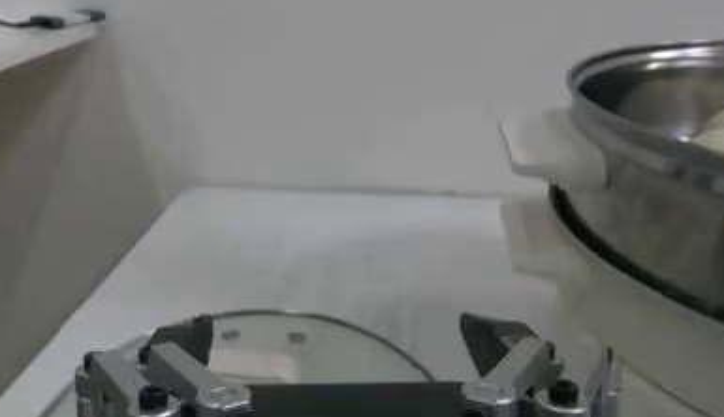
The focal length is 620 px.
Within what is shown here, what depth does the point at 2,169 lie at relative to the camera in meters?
0.785

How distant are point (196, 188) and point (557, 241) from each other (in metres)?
0.514

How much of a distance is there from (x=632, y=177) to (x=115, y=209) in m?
0.672

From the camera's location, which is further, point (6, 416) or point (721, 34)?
point (721, 34)

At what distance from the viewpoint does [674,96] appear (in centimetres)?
44.6

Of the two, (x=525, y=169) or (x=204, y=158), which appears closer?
(x=525, y=169)

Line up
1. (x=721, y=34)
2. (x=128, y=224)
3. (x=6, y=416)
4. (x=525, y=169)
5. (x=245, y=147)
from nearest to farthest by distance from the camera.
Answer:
(x=525, y=169)
(x=6, y=416)
(x=721, y=34)
(x=245, y=147)
(x=128, y=224)

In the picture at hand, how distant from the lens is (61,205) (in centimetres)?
79.9

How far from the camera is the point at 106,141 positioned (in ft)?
2.477

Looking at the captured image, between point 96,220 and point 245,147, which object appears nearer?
point 245,147

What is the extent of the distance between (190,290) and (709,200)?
0.424m

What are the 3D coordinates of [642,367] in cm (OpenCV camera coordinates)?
(13.9, 7.9, 32.5)

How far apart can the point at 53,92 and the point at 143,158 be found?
138 mm

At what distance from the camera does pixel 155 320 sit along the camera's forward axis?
1.701 ft

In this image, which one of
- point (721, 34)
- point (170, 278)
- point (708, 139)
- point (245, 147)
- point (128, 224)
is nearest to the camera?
point (708, 139)

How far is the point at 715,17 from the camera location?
0.636 meters

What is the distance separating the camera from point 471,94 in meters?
0.692

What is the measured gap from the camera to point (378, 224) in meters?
0.670

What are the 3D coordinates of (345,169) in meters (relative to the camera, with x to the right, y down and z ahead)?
(-0.022, -0.047, 0.743)

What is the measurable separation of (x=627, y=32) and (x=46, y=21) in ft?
2.009

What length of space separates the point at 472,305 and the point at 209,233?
28.5 centimetres

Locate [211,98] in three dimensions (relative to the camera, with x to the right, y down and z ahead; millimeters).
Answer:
(-180, -131, 720)

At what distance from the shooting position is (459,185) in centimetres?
73.8
